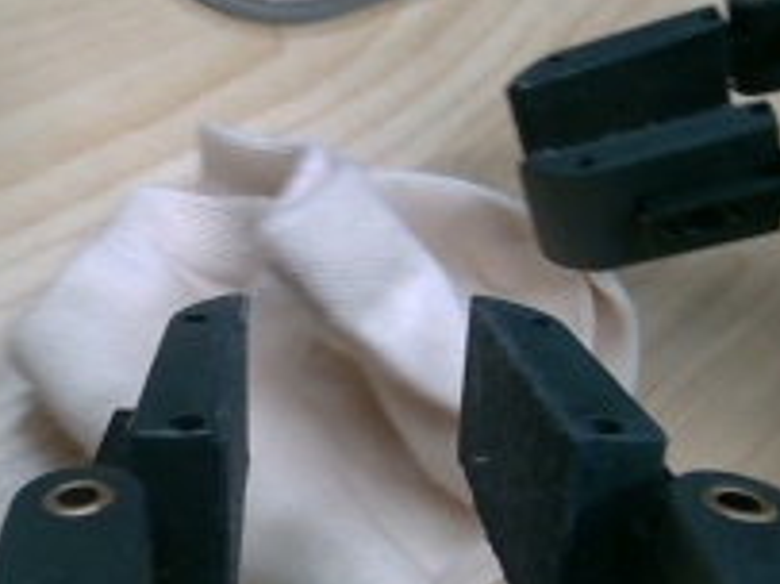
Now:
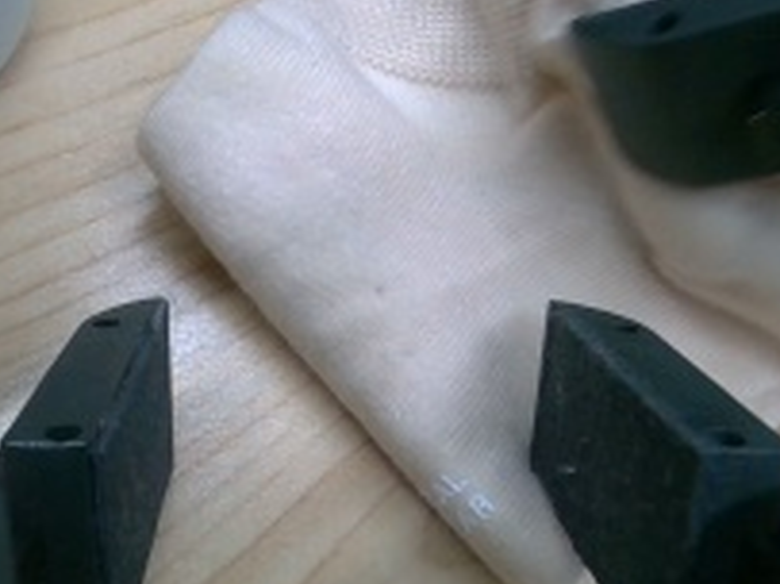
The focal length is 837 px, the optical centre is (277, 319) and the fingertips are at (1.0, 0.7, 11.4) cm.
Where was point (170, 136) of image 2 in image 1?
[37, 341]
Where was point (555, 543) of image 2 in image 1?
out of view
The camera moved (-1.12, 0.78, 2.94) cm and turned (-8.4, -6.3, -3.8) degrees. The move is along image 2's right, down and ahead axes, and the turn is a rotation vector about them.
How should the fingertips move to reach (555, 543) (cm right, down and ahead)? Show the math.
In image 1: out of view, so can't triangulate
Depth ≈ 10.1 cm
Right of the camera = (x − centre x) × depth ÷ focal length = (555 − 277) × 10.1 ÷ 837 = 3.4 cm
Down from the camera = (y − centre y) × depth ÷ focal length = (543 − 319) × 10.1 ÷ 837 = 2.7 cm
Offset = (right, down, depth) − fingertips = (3.4, 2.7, 10.1) − (1.0, 0.7, 11.4) = (2.4, 2.0, -1.3) cm
Would the fingertips close on that exact spot? maybe
